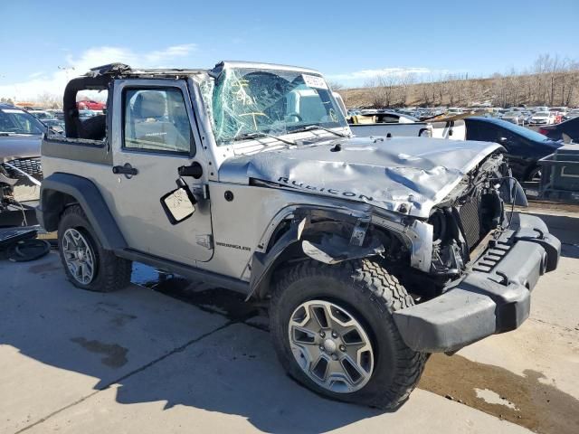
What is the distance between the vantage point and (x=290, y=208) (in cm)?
290

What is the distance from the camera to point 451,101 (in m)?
71.8

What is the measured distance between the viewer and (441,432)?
2660mm

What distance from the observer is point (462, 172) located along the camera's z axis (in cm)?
295

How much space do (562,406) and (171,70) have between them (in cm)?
363

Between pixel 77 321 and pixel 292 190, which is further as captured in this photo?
pixel 77 321

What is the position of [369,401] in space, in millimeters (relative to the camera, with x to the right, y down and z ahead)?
(475, 1098, 2805)

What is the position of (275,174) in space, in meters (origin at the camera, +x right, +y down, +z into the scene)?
(-0.09, -0.26, 2.96)

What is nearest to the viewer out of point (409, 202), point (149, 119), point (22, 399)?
point (409, 202)

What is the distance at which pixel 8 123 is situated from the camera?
7.84 meters

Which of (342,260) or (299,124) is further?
(299,124)

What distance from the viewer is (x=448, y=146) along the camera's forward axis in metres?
3.49

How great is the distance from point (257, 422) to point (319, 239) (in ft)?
3.76

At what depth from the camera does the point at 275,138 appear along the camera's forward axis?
3.66 metres

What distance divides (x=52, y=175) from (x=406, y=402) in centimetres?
389

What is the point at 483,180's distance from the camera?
11.3ft

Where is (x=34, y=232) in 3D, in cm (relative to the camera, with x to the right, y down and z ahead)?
(-330, 21, 612)

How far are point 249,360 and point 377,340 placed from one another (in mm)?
1194

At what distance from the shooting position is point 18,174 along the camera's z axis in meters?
6.38

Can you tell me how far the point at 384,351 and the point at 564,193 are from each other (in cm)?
521

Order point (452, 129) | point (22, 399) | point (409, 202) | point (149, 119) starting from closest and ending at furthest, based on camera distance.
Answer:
point (409, 202)
point (22, 399)
point (149, 119)
point (452, 129)

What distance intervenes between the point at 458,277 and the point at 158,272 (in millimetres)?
3640

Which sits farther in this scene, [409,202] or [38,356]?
[38,356]
